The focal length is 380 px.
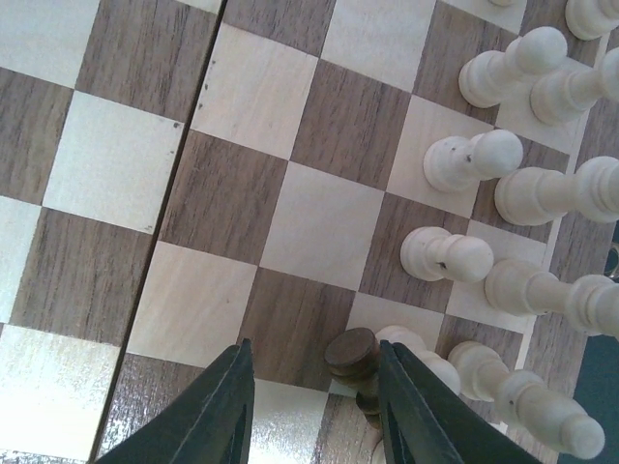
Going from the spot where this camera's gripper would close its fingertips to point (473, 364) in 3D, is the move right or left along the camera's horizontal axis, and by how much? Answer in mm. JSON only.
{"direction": "right", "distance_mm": 46}

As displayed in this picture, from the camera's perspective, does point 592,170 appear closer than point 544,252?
Yes

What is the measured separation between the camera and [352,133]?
0.109m

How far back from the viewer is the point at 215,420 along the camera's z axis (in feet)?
0.206

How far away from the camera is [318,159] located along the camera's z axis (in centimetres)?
10.7

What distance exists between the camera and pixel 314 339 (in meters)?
0.108

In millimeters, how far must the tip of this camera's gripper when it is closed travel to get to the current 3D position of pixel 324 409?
23

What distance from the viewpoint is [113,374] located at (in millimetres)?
98

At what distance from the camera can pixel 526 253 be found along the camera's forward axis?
0.399 ft

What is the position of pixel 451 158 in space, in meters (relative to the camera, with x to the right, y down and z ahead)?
(0.040, -0.021, 0.103)

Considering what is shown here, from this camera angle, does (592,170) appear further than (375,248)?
No

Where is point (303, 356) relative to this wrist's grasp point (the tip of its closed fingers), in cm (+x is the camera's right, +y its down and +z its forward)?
(-0.3, 0.2, 1.2)

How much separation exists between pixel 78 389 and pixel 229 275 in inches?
1.89

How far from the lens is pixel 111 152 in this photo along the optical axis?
0.317 ft

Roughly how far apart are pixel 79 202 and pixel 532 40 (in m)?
0.119

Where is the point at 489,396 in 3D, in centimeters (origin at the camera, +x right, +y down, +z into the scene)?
(5.1, 4.6, 10.4)

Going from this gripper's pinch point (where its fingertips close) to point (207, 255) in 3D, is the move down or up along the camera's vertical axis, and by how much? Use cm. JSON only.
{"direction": "up", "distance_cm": 2.7}

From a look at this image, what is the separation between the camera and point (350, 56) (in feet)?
0.355

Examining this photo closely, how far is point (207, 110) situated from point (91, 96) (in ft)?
0.095

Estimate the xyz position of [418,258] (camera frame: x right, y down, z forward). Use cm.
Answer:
(3.1, 0.7, 10.4)

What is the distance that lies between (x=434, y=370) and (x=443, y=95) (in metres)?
0.079

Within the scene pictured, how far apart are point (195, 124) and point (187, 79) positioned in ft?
0.039

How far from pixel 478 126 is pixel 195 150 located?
0.279 ft

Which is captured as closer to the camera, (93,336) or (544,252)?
(93,336)

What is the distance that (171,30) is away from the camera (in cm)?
9.9
